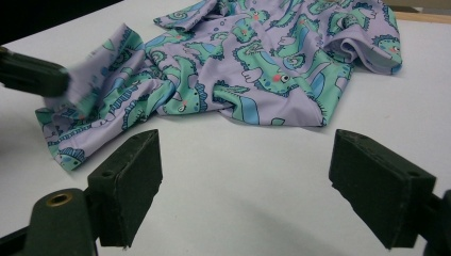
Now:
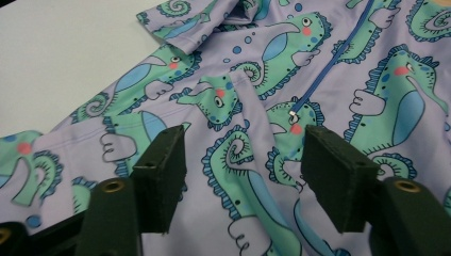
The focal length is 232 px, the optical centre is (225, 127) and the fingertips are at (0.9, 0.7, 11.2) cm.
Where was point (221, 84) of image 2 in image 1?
[207, 41]
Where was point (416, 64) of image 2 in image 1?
[310, 22]
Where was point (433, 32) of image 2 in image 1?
[319, 10]
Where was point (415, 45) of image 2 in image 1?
[311, 16]
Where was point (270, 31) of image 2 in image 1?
[235, 18]
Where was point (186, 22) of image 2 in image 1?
[185, 19]
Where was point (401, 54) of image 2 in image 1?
[302, 16]
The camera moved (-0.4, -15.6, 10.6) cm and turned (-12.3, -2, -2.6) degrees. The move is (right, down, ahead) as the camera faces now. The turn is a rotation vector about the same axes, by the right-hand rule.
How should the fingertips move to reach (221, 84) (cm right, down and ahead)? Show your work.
Match in image 1: (207, 41)
Lens distortion: small
Without the rotation = (207, 41) rotated by (12.3, 2, 2.6) degrees = (219, -22)
Disparity in y = -22 - 84 = -106 px
Pixels from centre = -22 - 127 = -149 px
Depth = (focal length × move down - pixels from centre × move ahead) / disparity = (232 × (-15.6) - (-149) × 10.6) / (-106) = (-3619.2 - (-1579.4)) / (-106) = -2039.8 / (-106) = 19.2 cm
Right of the camera = (x - centre x) × depth / focal length = (221 - 225) × 19.2 / 232 = -0.3 cm
Down from the camera = (y - centre y) × depth / focal length = (84 - 127) × 19.2 / 232 = -3.6 cm
From the fingertips = (right, down, depth) - fingertips = (-0.3, -3.6, 19.2) - (0.9, 0.7, 11.2) = (-1.2, -4.3, 8.0) cm
Would the fingertips close on that exact spot? no
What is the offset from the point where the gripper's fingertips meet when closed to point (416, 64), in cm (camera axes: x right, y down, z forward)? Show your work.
Match in image 1: (310, 22)
Lens distortion: small
Without the rotation = (310, 22) rotated by (12.3, 2, 2.6) degrees = (338, -43)
Disparity in y = -43 - 64 = -107 px
Pixels from centre = -43 - 127 = -170 px
Depth = (focal length × move down - pixels from centre × move ahead) / disparity = (232 × (-15.6) - (-170) × 10.6) / (-107) = (-3619.2 - (-1802)) / (-107) = -1817.2 / (-107) = 17.0 cm
Right of the camera ≈ 14.2 cm
Down from the camera ≈ -4.7 cm
From the fingertips = (right, down, depth) - fingertips = (14.2, -4.7, 17.0) - (0.9, 0.7, 11.2) = (13.3, -5.4, 5.8) cm
Would the fingertips close on that exact spot? no
